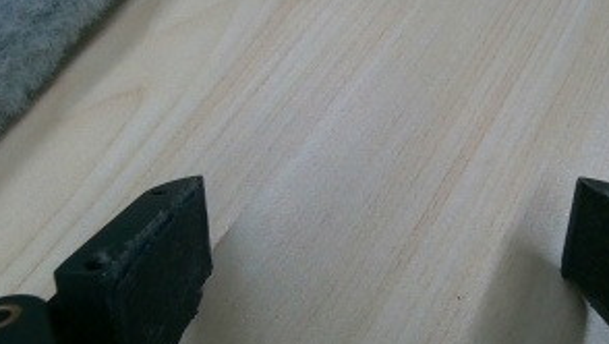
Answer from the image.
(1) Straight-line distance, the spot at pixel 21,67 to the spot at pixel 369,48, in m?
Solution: Straight line: 0.101 m.
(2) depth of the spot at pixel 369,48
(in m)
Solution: 0.134 m or so.
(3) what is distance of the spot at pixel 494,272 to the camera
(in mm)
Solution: I'd estimate 100 mm.
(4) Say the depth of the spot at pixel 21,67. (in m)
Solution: 0.136 m from the camera.
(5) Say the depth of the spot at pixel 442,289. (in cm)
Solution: Roughly 10.0 cm from the viewpoint.
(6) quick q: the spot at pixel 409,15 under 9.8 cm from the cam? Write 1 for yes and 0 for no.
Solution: 0
